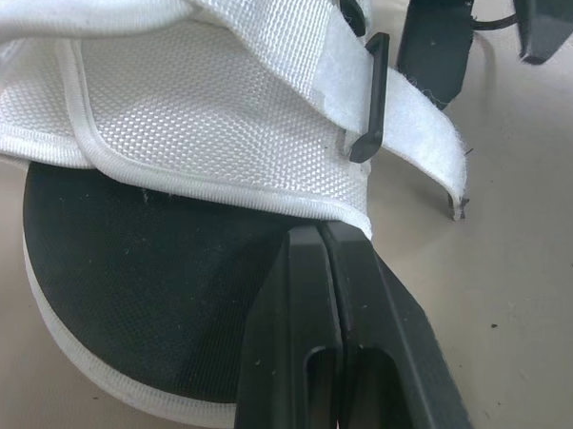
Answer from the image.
Q: Checking: how far is pixel (149, 204) from my camera right now?
A: 96 mm
Q: checking depth order, pixel (565, 29) or pixel (444, 160) nearer the camera?
A: pixel (565, 29)
Q: Give an estimate of the distance between pixel (258, 37) and pixel (565, 29).
A: 67 mm
Q: What distance separates pixel (55, 170) from the camera?
A: 99 mm
Q: At what distance from the camera does pixel (258, 37) appear?
A: 76 mm
